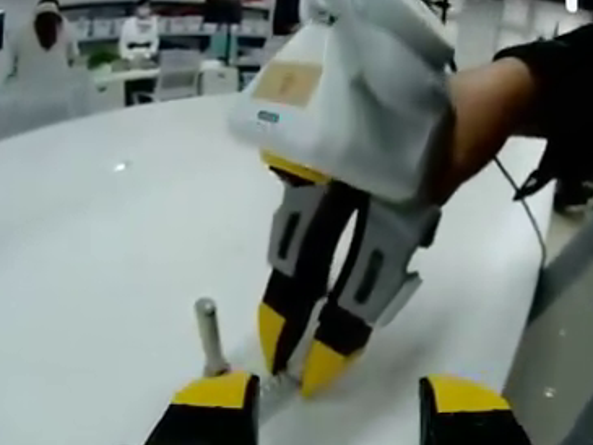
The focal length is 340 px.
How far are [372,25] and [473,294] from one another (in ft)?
0.89

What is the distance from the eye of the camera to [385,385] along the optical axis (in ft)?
0.66

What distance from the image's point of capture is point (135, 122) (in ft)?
2.76

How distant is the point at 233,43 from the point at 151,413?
415.4 centimetres

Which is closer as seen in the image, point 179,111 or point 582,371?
point 582,371

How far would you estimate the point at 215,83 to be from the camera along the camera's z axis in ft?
9.62

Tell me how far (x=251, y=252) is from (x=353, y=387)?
17.0cm

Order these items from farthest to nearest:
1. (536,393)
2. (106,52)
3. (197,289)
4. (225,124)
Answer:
(106,52), (225,124), (197,289), (536,393)

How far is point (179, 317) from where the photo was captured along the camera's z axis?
0.811ft

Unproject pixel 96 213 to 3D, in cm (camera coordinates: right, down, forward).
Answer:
(-25.3, -1.0, 38.1)

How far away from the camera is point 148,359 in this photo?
8.16 inches

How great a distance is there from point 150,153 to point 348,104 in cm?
58.6

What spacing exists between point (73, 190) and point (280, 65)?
46.7 centimetres

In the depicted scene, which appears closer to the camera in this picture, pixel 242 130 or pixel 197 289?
pixel 242 130

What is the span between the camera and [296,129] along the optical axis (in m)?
0.10

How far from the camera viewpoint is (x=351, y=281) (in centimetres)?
16.2

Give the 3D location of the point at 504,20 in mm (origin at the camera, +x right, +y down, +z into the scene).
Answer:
(2543, -2612, 3230)

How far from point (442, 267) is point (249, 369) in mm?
216

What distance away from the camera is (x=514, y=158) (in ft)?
2.47

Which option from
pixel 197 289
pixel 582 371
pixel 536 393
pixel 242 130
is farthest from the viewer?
pixel 197 289

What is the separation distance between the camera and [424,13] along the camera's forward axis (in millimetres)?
86

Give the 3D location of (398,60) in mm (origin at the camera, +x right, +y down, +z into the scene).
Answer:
(28, -46, 87)

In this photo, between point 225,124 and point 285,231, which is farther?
point 225,124
